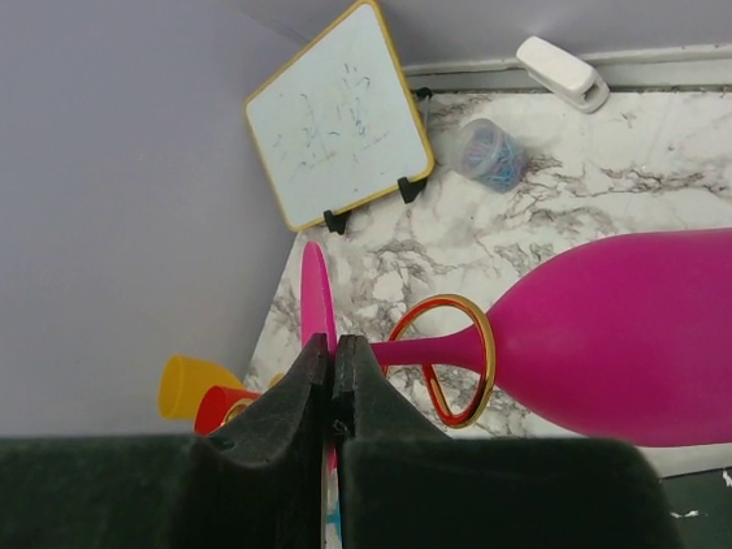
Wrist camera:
- closest to cam between the spot at pixel <593, 253> and the spot at pixel <293, 284>?
- The closer one is the spot at pixel <593, 253>.
- I want to know how far the spot at pixel <56, 290> is from the spot at pixel <293, 284>.
- About 33.3 centimetres apart.
- Which sits further from the lens, the spot at pixel <56, 290> or the spot at pixel <632, 48>?
- The more distant is the spot at pixel <56, 290>.
- Is the distance from the camera to the spot at pixel <206, 104> smaller than the distance from the camera to the spot at pixel <668, 57>? Return a boolean.
- false
- Estimate the camera's range to the spot at pixel <310, 392>.
- 9.7 centimetres from the camera.
- How far off is the spot at pixel <593, 253> from the spot at pixel <310, 392>?
- Close to 12.3 centimetres.
